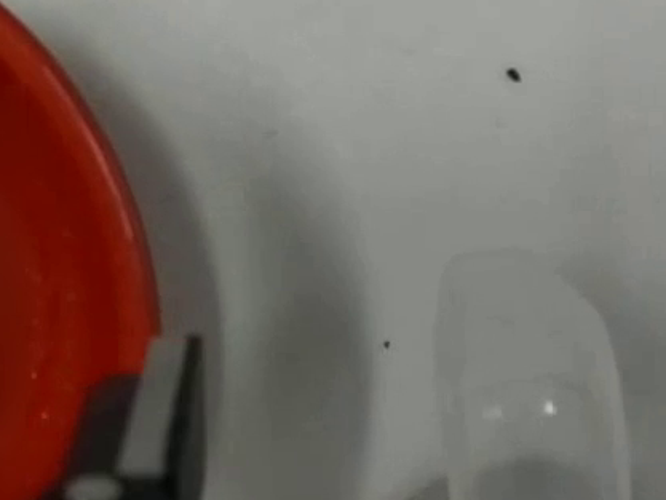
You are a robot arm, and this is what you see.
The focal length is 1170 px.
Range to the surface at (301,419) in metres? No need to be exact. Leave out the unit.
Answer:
0.27
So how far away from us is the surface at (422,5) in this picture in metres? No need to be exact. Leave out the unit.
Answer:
0.26
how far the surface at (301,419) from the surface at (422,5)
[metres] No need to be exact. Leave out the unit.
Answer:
0.10
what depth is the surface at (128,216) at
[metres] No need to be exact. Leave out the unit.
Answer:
0.22
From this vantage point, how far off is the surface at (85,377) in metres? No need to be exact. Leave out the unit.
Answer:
0.26
